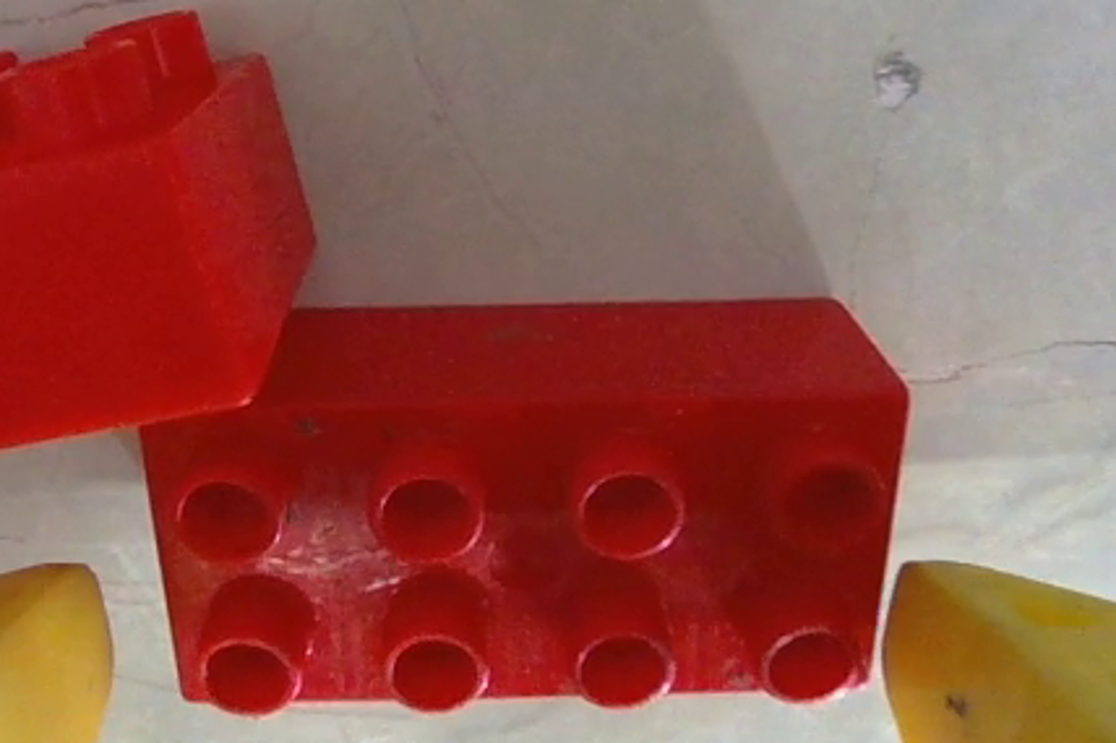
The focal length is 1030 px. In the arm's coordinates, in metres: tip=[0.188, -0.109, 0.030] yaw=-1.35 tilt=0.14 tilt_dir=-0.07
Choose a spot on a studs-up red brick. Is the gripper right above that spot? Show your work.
Studs-up red brick: pixel (514, 504)
Where the gripper would land: (494, 620)
Gap right in the picture ≈ 0.002 m
Gap up in the picture ≈ 0.014 m
Picture right, in the arm's axes = (cos(yaw), sin(yaw)) = (cos(-1.35), sin(-1.35)) = (0.219, -0.976)
Picture up, in the arm's axes = (-sin(yaw), cos(yaw)) = (0.976, 0.219)
Move = gap right × picture right + gap up × picture up = 0.002 × (0.219, -0.976) + 0.014 × (0.976, 0.219) = (0.014, 0.001) m
Goal = tip + move = (0.188, -0.109) + (0.014, 0.001) = (0.202, -0.108) m
Distance to move = √(0.014² + 0.001²) = 0.014 m
Lined up (within 0.02 m)? 0.014 < 0.02, so yes
